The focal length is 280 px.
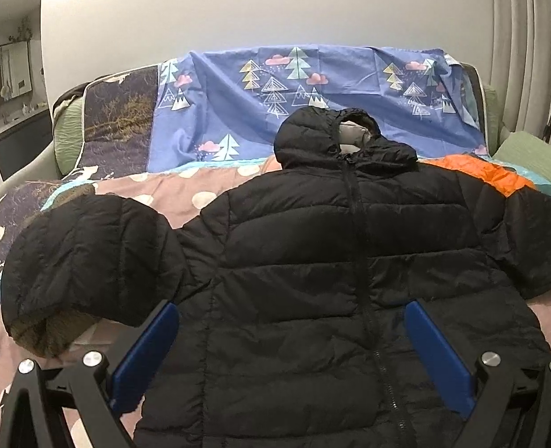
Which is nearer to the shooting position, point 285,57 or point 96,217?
point 96,217

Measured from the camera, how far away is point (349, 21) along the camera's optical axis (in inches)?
42.34

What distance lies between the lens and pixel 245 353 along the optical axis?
259 mm

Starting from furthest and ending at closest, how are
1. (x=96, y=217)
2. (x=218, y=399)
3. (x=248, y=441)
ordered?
1. (x=96, y=217)
2. (x=218, y=399)
3. (x=248, y=441)

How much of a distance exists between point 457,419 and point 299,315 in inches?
7.85

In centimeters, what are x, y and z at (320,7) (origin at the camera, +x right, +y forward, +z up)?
(20.2, 105.4, 107.5)

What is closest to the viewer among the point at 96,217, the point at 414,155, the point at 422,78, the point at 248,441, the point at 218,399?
the point at 248,441

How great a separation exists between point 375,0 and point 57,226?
1585 millimetres

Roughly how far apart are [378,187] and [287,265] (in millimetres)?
156

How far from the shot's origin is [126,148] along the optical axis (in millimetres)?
1046

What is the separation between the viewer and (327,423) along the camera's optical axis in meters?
0.19

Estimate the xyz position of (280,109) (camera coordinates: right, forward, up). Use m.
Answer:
(0.016, 1.013, 0.443)

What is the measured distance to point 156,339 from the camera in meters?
0.09

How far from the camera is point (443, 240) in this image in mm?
321

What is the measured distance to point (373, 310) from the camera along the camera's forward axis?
0.29 meters

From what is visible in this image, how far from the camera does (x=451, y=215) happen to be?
12.94 inches

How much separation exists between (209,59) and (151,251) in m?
1.01

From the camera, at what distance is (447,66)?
3.180ft

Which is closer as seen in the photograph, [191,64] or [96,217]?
[96,217]

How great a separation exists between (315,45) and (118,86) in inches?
36.39

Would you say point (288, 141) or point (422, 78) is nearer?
point (288, 141)

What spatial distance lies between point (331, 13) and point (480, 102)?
2.863ft

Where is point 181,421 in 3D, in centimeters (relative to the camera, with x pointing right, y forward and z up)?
(-9.0, 19.7, -18.1)
